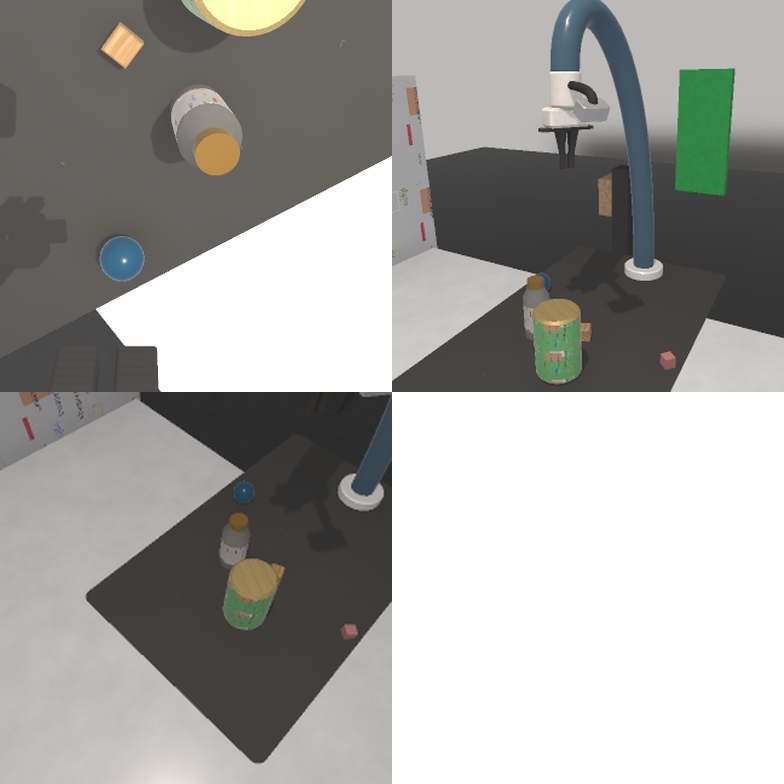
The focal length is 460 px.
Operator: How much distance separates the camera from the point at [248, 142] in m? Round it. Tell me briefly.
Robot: The point at [248, 142] sits about 0.43 metres away.
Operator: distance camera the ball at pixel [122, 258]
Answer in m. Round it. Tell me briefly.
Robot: Around 0.42 metres.
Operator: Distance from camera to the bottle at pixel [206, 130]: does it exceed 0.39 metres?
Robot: no
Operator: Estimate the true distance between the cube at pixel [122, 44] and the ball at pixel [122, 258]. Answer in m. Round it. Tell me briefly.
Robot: That's roughly 0.19 metres.
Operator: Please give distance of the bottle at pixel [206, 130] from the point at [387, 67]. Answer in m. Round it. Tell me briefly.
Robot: Roughly 0.20 metres in a straight line.
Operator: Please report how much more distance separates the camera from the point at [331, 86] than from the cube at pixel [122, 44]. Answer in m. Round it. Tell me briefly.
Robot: Approximately 0.06 metres.
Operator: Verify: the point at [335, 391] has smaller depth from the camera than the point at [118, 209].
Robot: no
